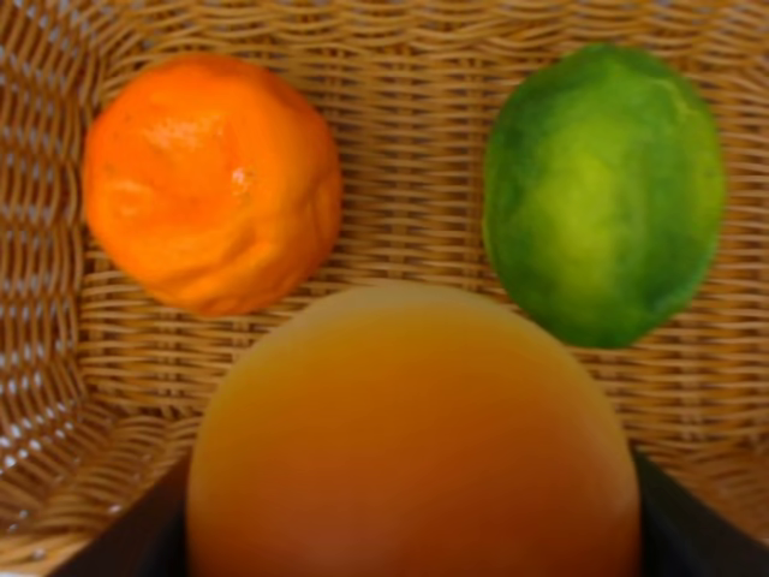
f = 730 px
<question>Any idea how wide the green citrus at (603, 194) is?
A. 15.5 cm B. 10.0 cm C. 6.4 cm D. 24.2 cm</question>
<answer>C</answer>
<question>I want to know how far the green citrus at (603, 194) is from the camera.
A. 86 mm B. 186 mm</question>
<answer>B</answer>
